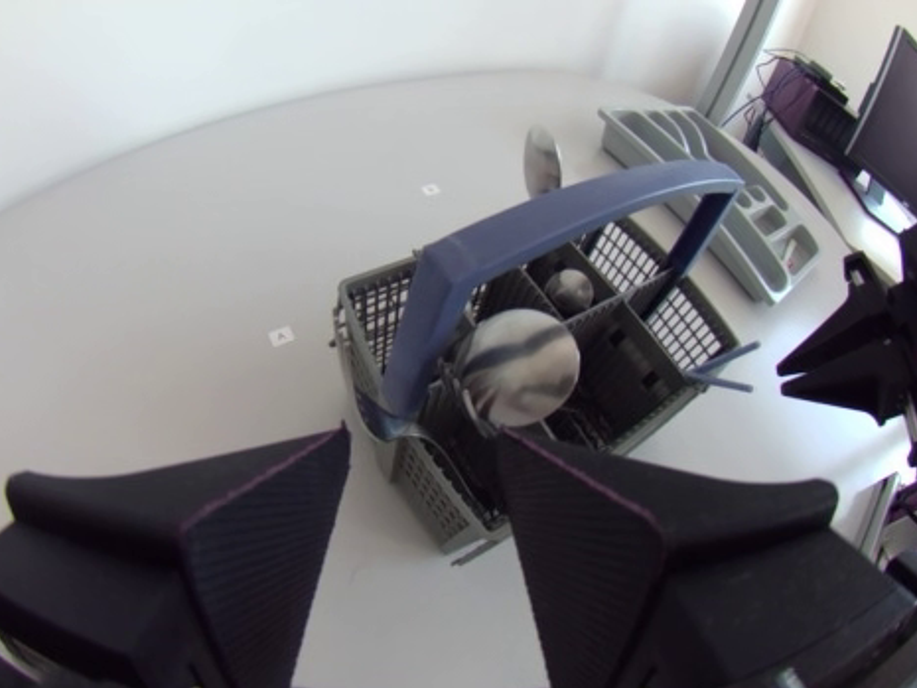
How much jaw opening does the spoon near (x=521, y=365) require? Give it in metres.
0.046 metres
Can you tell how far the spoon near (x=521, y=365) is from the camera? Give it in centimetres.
Maybe 15.8 centimetres.
